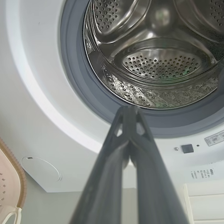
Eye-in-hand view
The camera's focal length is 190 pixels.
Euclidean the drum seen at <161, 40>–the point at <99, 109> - 403 millimetres
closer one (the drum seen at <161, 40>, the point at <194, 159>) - the point at <194, 159>
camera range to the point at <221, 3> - 512 millimetres
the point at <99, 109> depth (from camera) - 394 millimetres
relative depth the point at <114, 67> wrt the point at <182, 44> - 96 millimetres
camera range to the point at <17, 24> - 323 millimetres
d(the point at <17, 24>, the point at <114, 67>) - 445 millimetres
